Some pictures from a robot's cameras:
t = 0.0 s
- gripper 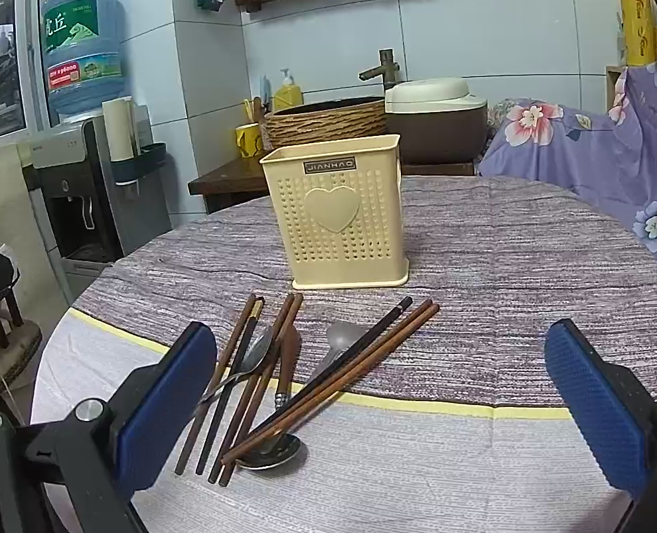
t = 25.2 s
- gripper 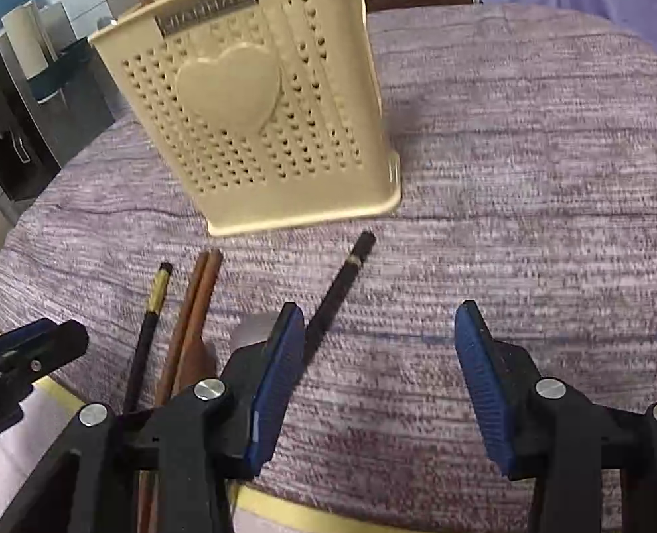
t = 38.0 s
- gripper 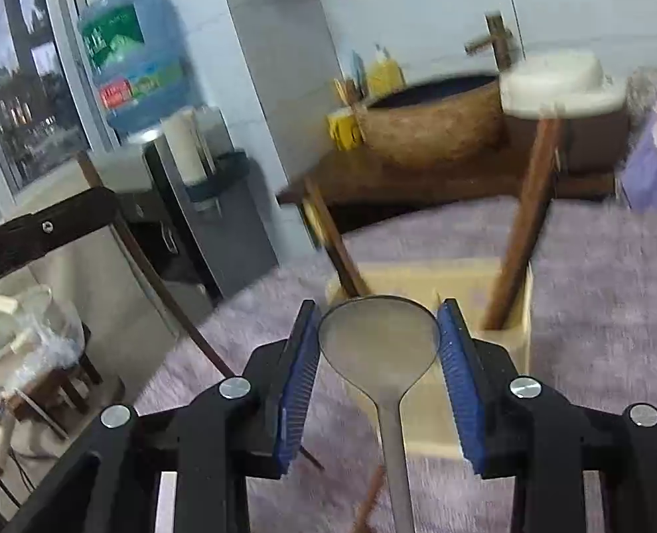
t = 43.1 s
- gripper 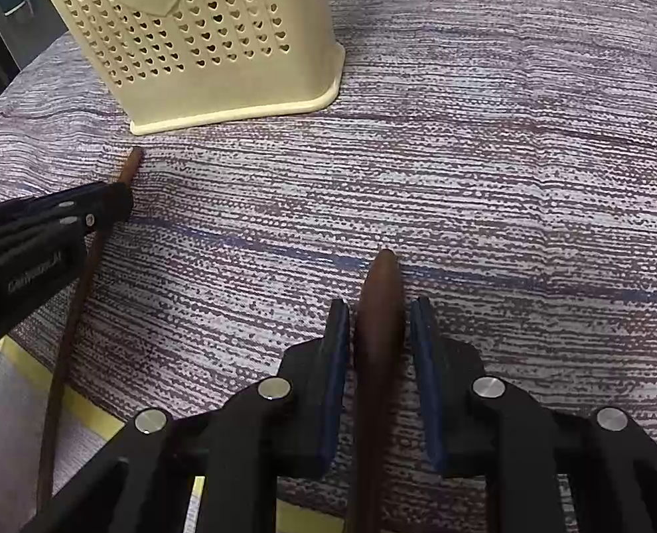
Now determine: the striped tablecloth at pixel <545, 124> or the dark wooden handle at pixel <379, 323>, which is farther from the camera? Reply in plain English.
It would be the striped tablecloth.
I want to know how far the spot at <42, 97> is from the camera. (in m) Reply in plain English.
About 0.306 m from the camera.
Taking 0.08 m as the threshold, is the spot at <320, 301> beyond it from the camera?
yes
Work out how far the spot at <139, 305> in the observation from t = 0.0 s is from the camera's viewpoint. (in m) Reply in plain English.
Roughly 0.498 m from the viewpoint.
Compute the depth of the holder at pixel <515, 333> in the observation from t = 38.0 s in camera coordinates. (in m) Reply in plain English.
Looks like 0.207 m.
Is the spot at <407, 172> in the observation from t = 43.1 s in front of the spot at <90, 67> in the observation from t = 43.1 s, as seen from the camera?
yes
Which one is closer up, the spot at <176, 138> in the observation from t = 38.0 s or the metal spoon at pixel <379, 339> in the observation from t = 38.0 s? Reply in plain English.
Should be the metal spoon at pixel <379, 339> in the observation from t = 38.0 s.
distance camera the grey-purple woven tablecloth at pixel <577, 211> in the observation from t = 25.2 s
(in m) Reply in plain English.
0.192 m.
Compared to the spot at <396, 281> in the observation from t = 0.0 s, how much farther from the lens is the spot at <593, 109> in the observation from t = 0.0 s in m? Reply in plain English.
The gap is 0.633 m.
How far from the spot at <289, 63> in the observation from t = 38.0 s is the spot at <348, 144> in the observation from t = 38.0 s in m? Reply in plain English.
Around 0.299 m.
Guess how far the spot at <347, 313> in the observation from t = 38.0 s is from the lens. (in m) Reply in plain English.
It's about 0.119 m away.
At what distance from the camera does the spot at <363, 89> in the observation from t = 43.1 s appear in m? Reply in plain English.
0.195 m.
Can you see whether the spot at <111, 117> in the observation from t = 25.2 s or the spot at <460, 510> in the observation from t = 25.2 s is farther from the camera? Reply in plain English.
Probably the spot at <111, 117> in the observation from t = 25.2 s.
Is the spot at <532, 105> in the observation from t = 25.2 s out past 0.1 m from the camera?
yes
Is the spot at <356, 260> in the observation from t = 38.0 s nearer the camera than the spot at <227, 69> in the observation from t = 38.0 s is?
yes
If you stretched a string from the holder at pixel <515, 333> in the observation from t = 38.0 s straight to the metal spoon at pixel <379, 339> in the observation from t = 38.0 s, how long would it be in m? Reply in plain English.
My estimate is 0.128 m.
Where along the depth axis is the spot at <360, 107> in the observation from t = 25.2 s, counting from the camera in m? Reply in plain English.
Estimated at 0.188 m.
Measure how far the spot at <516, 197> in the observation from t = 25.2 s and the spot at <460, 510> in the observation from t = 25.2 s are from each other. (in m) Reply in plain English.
About 0.169 m apart.
